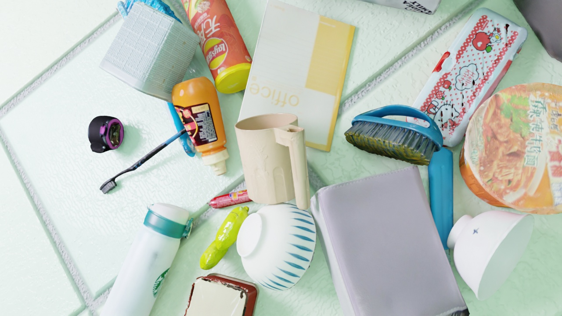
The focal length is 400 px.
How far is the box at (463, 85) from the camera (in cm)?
56.0
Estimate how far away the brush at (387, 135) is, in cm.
53.6
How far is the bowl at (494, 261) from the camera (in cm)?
49.8
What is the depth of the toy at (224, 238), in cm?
57.3
